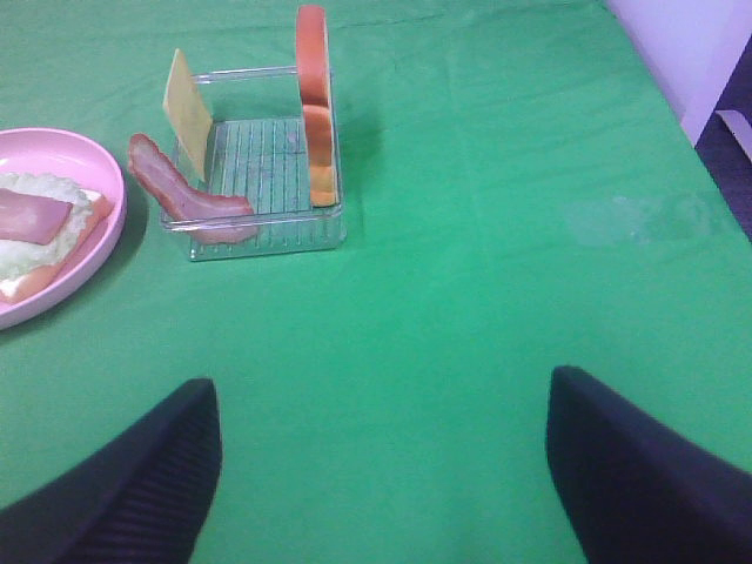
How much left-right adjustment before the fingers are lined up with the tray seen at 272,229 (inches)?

2.9 inches left.

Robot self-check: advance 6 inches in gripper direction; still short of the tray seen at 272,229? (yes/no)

Yes.

